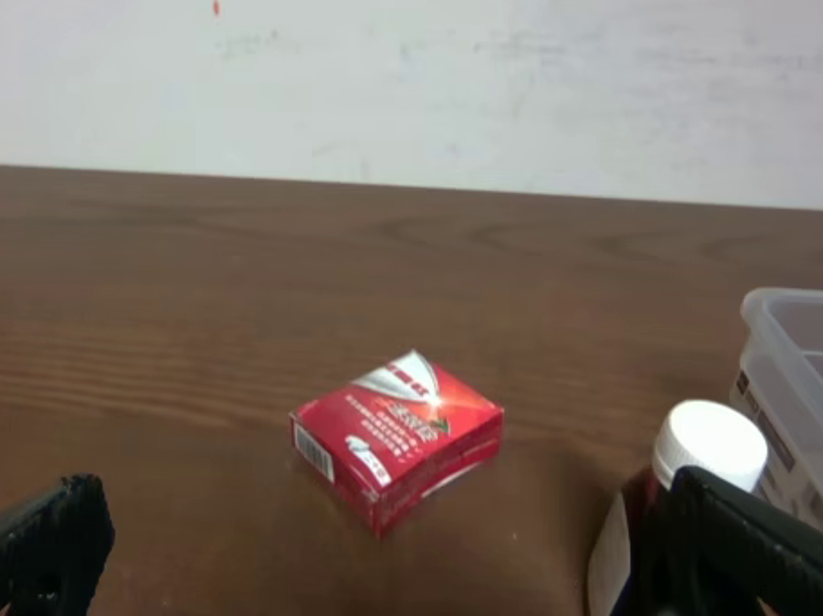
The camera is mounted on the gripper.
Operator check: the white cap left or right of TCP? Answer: Right
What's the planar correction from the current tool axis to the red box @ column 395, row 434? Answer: Right: 1.1 cm; down: 11.1 cm
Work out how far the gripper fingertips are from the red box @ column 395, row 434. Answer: 18.7 cm
